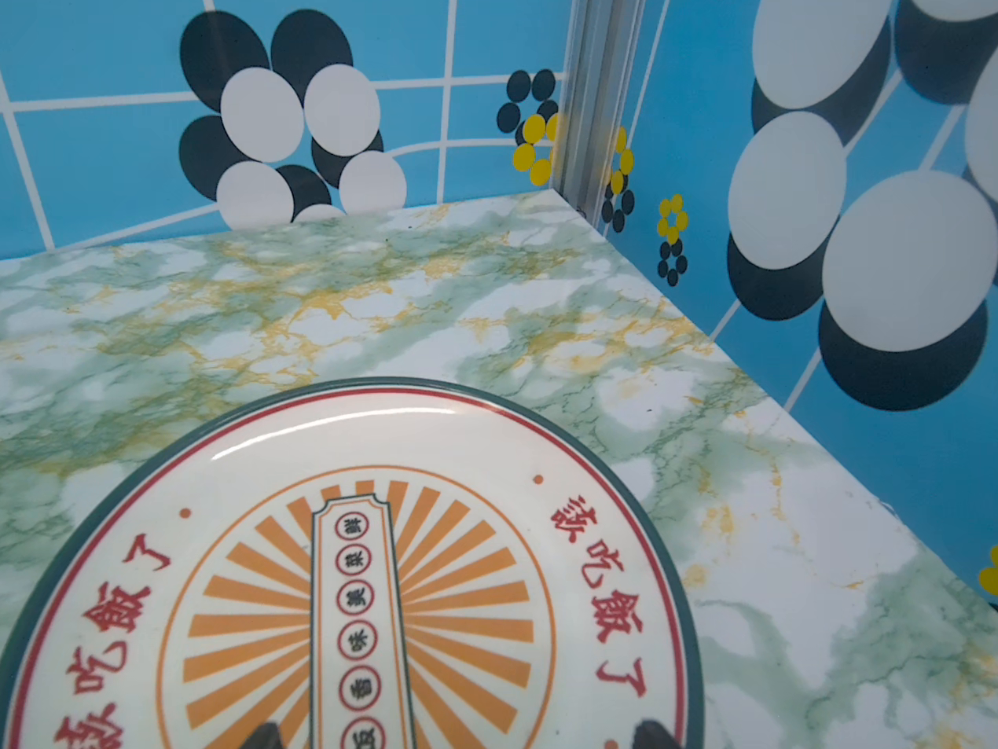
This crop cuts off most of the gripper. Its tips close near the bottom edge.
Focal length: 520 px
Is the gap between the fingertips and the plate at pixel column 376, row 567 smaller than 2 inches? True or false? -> False.
